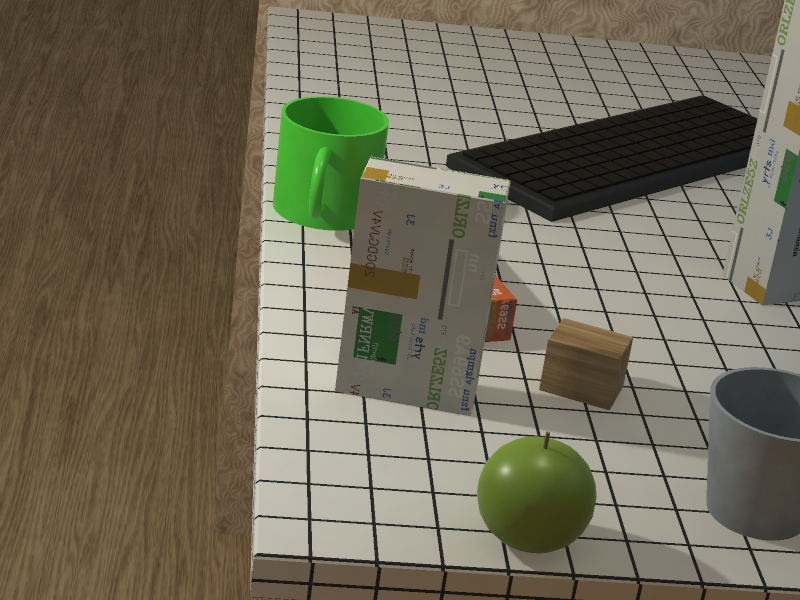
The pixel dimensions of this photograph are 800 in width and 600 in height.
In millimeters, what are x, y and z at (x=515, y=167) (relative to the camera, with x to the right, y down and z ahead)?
(100, -115, 1514)

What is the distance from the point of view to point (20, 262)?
9.198ft

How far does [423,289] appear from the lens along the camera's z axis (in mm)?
1118

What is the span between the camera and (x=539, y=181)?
1491 millimetres

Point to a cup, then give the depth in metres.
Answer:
(752, 456), 1.031 metres

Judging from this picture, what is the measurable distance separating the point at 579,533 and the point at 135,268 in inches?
75.40

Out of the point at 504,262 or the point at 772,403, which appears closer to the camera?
the point at 772,403

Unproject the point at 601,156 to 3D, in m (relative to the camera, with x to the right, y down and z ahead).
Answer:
(0.181, -0.129, 1.565)

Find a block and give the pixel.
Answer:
(586, 363)

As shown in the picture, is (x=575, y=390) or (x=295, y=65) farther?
(x=295, y=65)

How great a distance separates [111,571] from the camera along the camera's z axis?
6.895 feet

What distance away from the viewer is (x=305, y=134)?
1.359 meters

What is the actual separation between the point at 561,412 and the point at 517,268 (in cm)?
22.1

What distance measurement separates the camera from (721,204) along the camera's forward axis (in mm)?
1540

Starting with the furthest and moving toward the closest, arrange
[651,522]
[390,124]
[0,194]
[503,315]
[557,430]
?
[0,194], [390,124], [503,315], [557,430], [651,522]

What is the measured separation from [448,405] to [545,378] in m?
0.080

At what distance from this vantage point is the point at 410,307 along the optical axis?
1.125 meters

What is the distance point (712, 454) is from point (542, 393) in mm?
163

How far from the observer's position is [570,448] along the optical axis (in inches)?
39.94
